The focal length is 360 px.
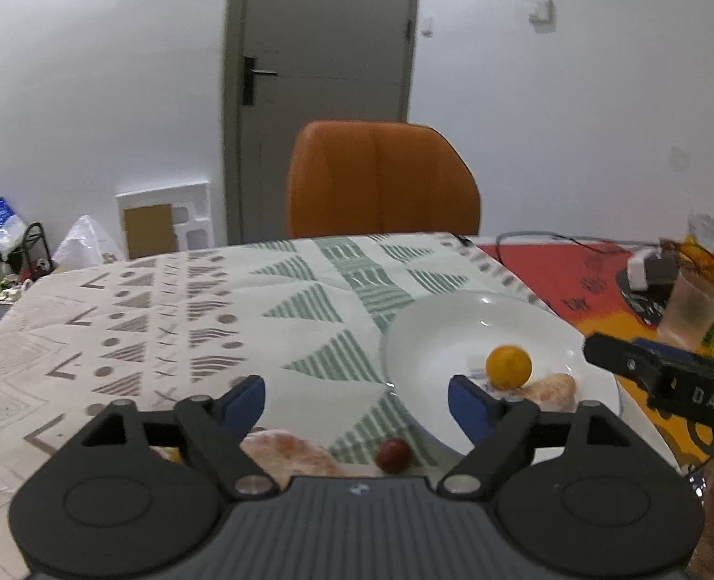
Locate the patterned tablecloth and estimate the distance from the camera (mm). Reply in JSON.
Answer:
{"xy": [171, 312], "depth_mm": 340}

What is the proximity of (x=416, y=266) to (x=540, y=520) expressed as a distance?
423 mm

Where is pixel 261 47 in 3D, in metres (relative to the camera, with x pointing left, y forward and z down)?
(0.422, 1.266, -1.075)

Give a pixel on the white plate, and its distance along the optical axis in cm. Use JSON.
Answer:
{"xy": [424, 331], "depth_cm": 31.1}

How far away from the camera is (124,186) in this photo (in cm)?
135.4

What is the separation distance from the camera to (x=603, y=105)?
667mm

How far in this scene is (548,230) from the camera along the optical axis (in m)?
0.97

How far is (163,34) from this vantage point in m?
1.07

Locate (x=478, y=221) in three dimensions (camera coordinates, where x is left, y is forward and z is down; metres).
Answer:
(-0.300, 0.834, -0.171)

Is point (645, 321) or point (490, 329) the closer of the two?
point (490, 329)

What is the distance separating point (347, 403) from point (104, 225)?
170.7cm

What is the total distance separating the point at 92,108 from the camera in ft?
3.64

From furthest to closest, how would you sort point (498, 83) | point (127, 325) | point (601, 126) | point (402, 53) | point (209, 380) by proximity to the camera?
1. point (402, 53)
2. point (498, 83)
3. point (601, 126)
4. point (127, 325)
5. point (209, 380)

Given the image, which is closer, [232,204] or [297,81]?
[297,81]

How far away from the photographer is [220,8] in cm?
110.2

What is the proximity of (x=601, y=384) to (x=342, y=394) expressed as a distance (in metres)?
0.22

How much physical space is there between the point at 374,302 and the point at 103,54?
1.68 meters

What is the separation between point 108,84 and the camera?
108.8cm

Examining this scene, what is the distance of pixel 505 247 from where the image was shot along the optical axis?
572 millimetres
